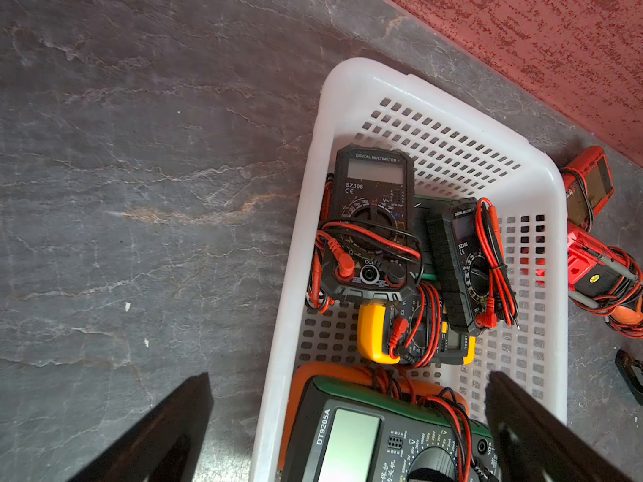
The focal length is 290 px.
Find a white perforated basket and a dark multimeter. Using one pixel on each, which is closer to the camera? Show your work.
White perforated basket: at (381, 108), depth ≈ 22.2 cm
Dark multimeter: at (361, 437), depth ≈ 19.0 cm
Depths: 19.0 < 22.2
Closer: dark multimeter
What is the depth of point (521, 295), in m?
0.28
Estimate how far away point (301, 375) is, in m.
0.23
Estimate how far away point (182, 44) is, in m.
0.25
